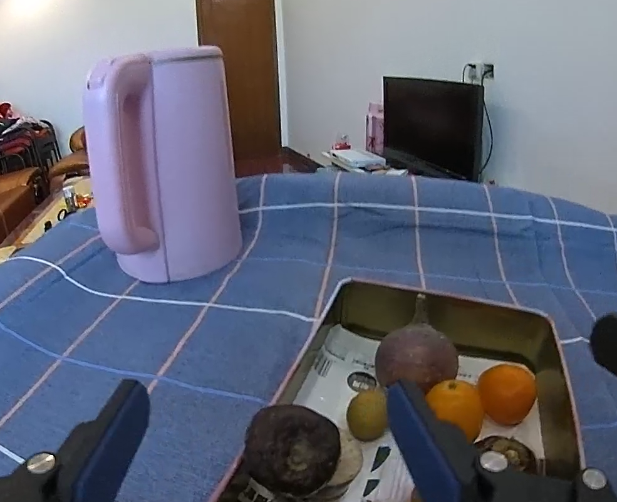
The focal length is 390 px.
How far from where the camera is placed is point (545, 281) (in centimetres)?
34.3

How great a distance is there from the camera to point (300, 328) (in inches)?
10.95

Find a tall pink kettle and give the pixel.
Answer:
(165, 170)

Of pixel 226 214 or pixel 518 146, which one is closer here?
pixel 226 214

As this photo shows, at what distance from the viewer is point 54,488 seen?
2.08 inches

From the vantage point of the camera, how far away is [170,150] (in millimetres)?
300

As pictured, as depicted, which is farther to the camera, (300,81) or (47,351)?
(300,81)

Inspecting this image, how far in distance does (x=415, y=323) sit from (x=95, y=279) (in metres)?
0.294

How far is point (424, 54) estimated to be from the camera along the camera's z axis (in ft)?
6.140

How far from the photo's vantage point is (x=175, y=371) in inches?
8.97

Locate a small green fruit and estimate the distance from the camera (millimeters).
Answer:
(366, 412), 183 millimeters

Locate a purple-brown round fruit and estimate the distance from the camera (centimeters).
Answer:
(416, 358), 19.2 centimeters

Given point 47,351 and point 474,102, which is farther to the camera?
point 474,102

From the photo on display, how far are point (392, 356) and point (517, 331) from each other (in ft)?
0.331

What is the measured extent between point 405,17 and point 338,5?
958 mm

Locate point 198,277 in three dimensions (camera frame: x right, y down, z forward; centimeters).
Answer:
(-10.3, 2.5, 35.1)

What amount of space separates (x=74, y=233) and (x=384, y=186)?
1.178 ft

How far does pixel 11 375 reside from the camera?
0.203 metres

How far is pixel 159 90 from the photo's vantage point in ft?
0.904

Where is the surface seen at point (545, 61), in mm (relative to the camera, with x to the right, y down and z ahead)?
(951, -760, 1164)
